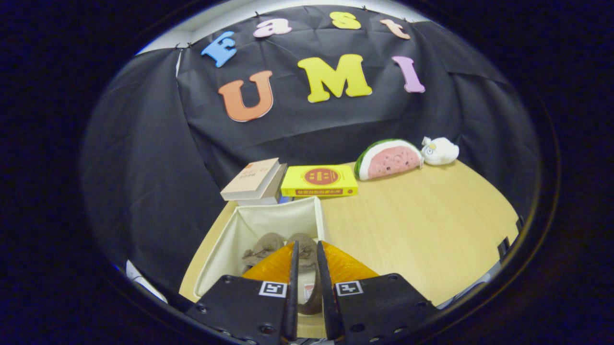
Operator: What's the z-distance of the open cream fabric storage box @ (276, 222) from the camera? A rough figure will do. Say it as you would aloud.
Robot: Thirty-one centimetres
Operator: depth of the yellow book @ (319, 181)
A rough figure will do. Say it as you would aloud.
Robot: Fifty-four centimetres
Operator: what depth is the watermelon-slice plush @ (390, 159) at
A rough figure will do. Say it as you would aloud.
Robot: Fifty-three centimetres
